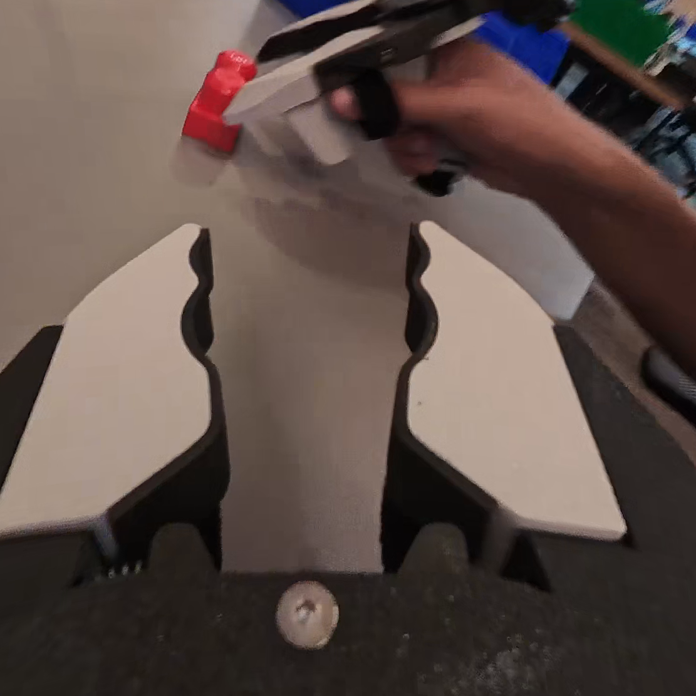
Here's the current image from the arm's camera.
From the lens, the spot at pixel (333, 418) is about 22.3 cm away.
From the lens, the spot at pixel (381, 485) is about 21.7 cm away.
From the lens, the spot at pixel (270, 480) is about 19.4 cm away.
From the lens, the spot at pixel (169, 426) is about 7.4 cm away.
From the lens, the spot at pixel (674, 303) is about 33.3 cm away.
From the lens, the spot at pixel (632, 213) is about 29.7 cm away.
